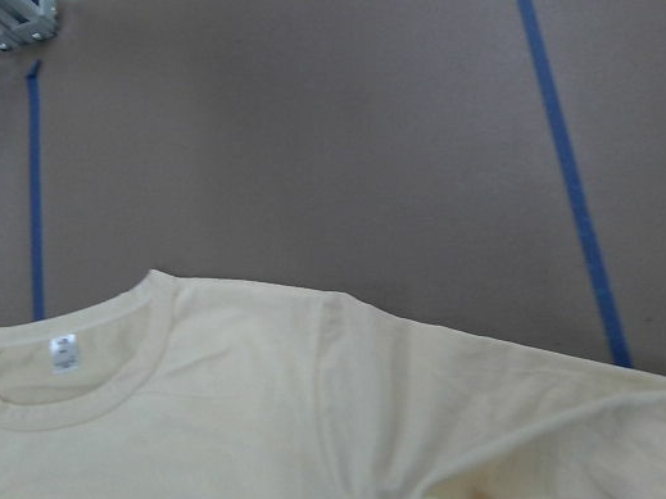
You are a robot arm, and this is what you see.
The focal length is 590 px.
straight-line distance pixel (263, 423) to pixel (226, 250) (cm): 12.4
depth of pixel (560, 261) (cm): 36.7
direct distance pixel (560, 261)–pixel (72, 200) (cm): 36.7
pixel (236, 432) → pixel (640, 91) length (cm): 34.7
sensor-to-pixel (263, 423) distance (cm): 39.5
